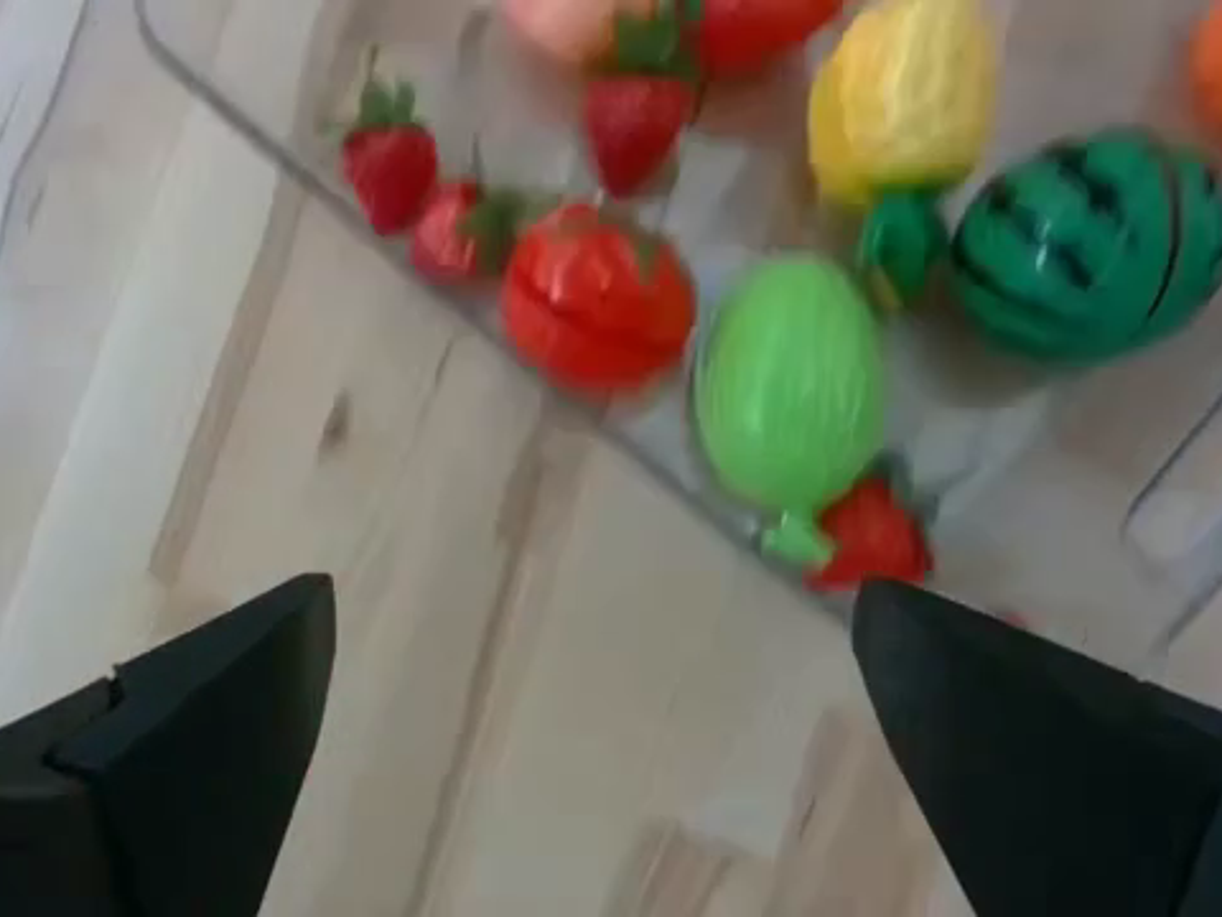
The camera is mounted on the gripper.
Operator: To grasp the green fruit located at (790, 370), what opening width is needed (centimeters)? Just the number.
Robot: 4.9
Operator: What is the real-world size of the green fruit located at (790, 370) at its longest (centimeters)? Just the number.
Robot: 8.1
